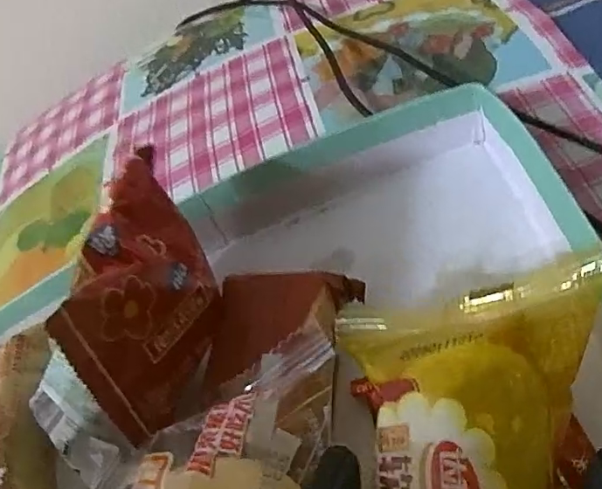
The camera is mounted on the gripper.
am i right that the yellow soft-bread pack near (474, 401) is further from camera than the surface at (556, 181) -> no
Which lies at a shorter distance from the camera: the surface at (544, 313) or the surface at (598, 330)? Use a full sentence. -> For the surface at (544, 313) versus the surface at (598, 330), closer to the camera is the surface at (544, 313).
In this image, is the surface at (5, 284) over 700mm away from the camera? -> no
Tell me the distance from the viewpoint to the surface at (30, 476). (Unit: mm) No need to be exact. Tell me briefly. -> The surface at (30, 476) is at a depth of 195mm.
does the surface at (294, 402) exceed 80mm in distance from the camera -> yes
Could you estimate how far the surface at (190, 446) is from the camera, in mm? No need to be exact. Use a full sentence. -> The camera sees the surface at (190, 446) at a depth of 118mm.
